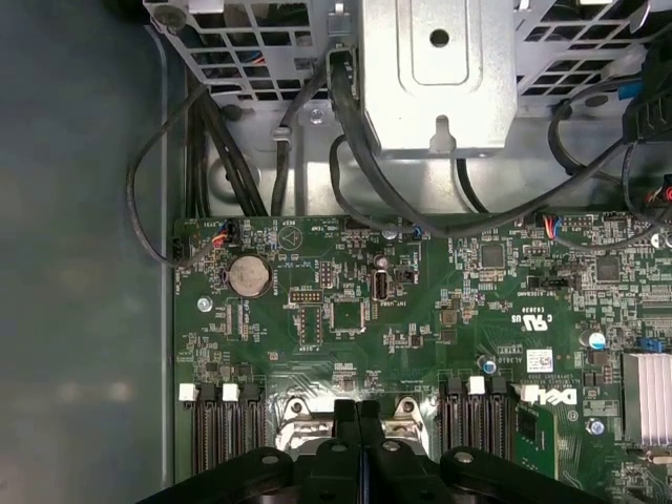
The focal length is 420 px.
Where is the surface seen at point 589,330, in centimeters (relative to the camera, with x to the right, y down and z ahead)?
(12.8, 3.7, 20.7)

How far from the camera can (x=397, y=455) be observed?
0.108 meters

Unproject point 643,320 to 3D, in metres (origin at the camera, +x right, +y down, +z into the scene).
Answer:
(0.156, 0.032, 0.207)

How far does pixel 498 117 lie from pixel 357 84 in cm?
5.1

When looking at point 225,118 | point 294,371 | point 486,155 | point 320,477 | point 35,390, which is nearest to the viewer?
point 320,477

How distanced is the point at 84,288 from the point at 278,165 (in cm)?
11.9

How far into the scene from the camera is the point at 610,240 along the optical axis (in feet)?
0.688

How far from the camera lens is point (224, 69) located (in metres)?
0.187

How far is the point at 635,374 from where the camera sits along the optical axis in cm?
19.9

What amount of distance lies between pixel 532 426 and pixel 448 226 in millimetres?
98

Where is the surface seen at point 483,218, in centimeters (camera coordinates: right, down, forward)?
(7.3, -1.8, 20.3)

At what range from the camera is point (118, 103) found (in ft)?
0.550

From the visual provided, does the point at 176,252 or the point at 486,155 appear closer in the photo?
the point at 486,155

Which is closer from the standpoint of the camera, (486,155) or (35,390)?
(35,390)

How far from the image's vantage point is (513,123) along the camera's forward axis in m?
0.227

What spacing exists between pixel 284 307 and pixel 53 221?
0.361 ft

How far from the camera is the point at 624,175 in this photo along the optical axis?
0.663 ft

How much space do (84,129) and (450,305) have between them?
0.573 ft

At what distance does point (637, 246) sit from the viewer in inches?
8.24

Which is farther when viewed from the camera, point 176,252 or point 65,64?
point 176,252

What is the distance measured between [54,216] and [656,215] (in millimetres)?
257

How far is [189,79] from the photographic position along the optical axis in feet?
0.686

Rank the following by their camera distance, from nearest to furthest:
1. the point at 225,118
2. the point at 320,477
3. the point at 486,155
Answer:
the point at 320,477
the point at 486,155
the point at 225,118
